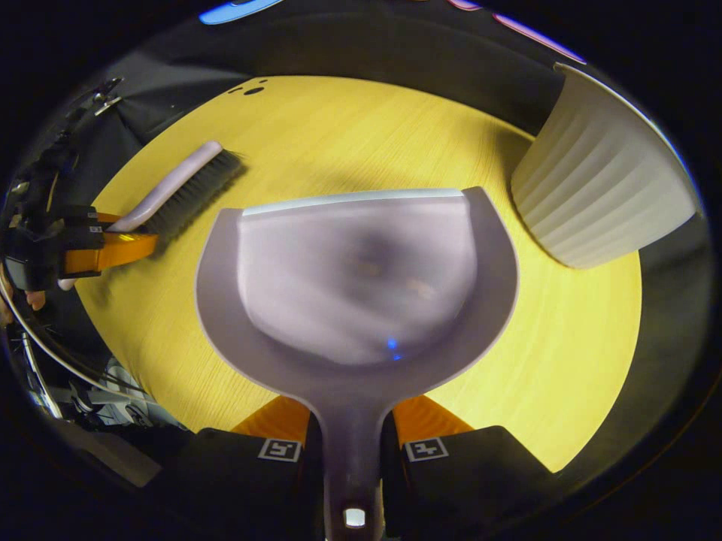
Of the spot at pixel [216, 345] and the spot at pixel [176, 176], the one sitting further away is the spot at pixel [176, 176].
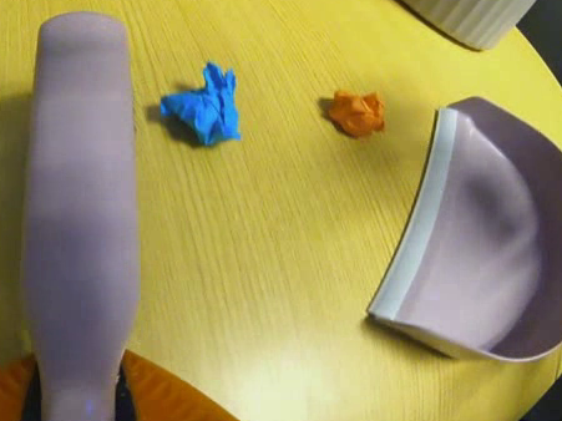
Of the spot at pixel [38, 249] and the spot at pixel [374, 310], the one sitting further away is the spot at pixel [374, 310].
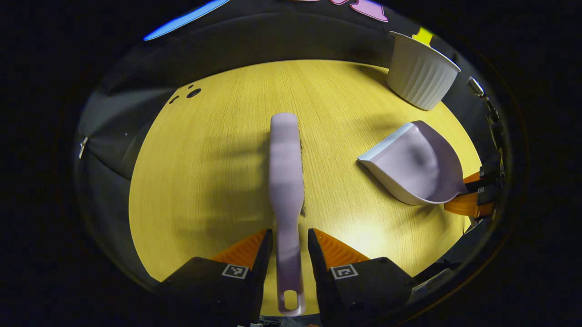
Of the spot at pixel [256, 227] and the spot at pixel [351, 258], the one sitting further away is the spot at pixel [256, 227].
